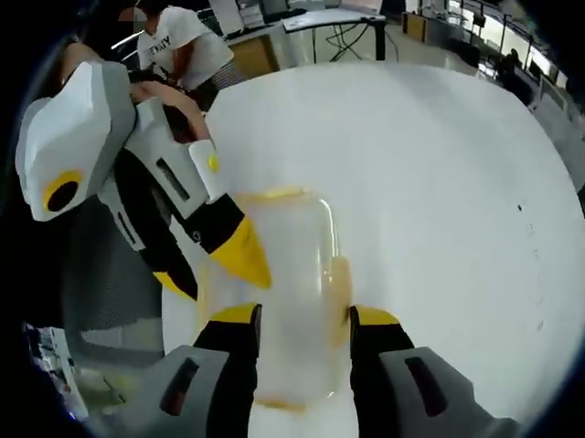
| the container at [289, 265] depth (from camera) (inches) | 8 |
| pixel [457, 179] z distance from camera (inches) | 8 |
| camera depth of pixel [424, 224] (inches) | 8 |
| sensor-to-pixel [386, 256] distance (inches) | 8 |
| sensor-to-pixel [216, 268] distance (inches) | 9 |
